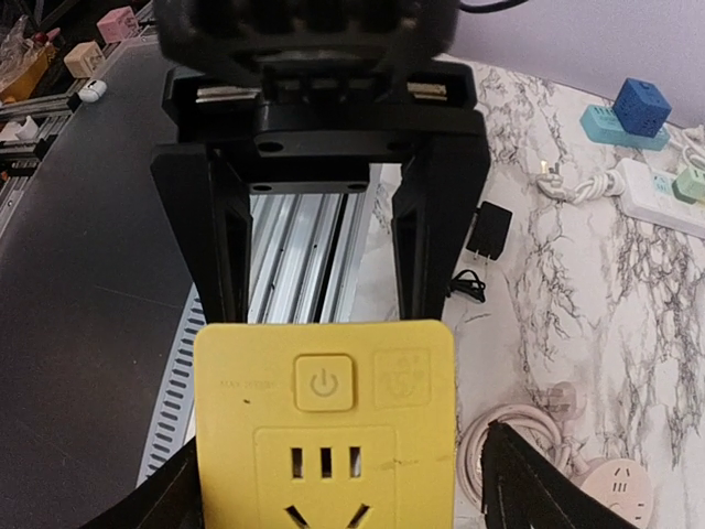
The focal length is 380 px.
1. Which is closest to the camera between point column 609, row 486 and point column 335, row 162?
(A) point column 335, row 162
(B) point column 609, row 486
A
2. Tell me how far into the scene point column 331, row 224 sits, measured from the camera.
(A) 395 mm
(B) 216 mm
A
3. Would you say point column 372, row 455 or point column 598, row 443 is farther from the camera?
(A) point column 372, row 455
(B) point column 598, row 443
B
